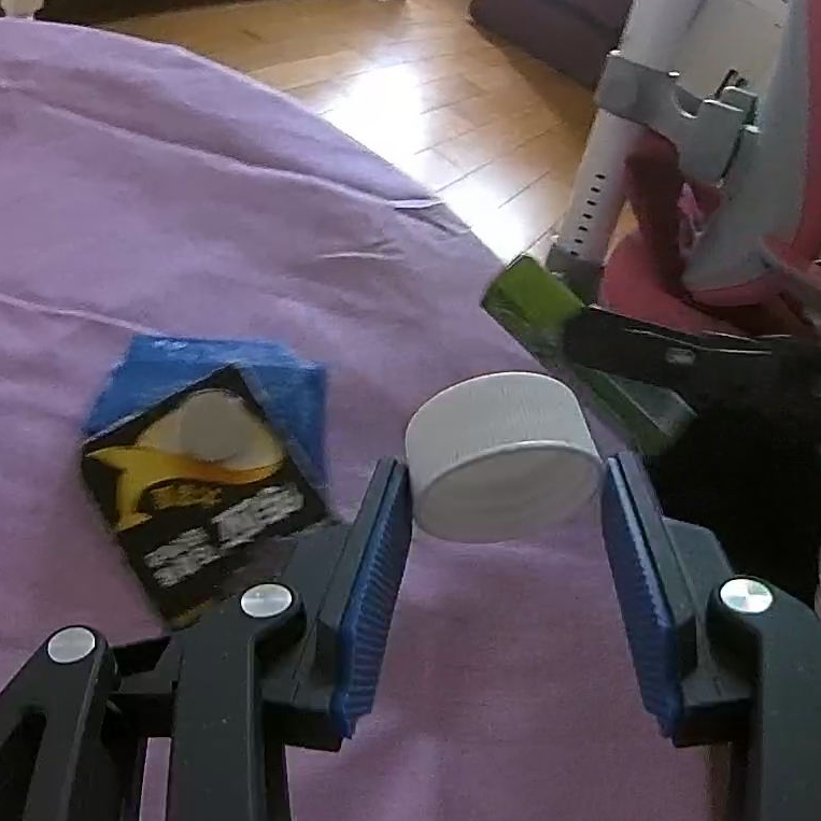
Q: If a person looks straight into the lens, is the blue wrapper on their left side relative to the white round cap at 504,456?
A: No
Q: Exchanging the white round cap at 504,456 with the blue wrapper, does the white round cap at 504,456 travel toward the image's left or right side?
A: Left
